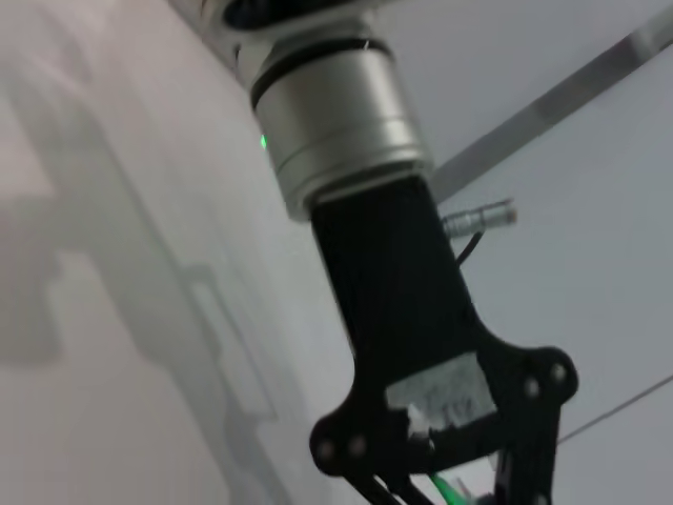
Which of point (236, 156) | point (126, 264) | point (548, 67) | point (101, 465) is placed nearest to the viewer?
point (101, 465)

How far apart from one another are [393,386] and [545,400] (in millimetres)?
52

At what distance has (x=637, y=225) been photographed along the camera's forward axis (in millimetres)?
731

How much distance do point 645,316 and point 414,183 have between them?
1.850 ft

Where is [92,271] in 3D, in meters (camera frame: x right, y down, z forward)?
(-0.093, 0.007, 0.236)

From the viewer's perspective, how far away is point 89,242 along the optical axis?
247 millimetres

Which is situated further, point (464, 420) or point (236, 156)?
point (236, 156)

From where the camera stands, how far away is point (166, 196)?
0.347 meters

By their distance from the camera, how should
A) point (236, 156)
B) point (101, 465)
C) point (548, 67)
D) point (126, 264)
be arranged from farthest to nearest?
1. point (548, 67)
2. point (236, 156)
3. point (126, 264)
4. point (101, 465)

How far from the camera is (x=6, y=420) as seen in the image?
16.3 centimetres

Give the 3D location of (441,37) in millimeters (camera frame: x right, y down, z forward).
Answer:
(109, -242, 717)

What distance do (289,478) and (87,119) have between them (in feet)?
0.647

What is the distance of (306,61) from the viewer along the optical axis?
0.231 m

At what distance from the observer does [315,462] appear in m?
0.228

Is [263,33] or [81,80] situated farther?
[81,80]

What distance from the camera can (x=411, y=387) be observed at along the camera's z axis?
0.741 ft

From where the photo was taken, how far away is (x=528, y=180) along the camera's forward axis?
0.786m

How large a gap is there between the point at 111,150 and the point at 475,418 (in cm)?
21.7

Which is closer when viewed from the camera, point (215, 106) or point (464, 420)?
point (464, 420)

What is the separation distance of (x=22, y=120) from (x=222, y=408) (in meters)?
0.141

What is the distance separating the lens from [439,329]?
0.228 m

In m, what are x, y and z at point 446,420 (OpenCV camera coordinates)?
(0.036, 0.058, 0.223)

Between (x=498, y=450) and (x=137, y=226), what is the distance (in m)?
0.182
